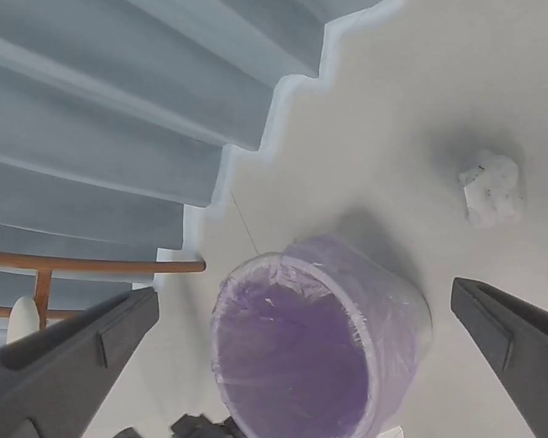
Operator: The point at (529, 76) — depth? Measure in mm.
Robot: about 350mm
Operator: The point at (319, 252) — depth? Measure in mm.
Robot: about 344mm
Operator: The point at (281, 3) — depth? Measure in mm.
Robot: about 492mm
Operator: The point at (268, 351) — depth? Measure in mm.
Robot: about 425mm
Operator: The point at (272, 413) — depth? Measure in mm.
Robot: about 361mm
